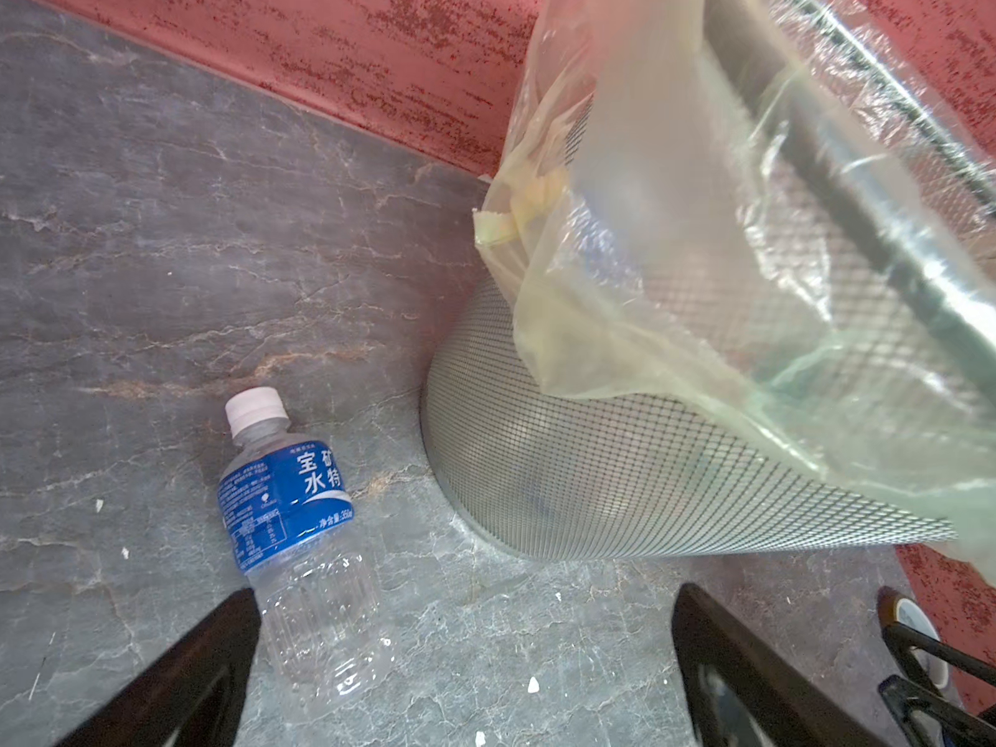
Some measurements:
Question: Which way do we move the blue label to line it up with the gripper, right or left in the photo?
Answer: right

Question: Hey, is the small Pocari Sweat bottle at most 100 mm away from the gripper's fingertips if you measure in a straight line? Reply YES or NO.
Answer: NO

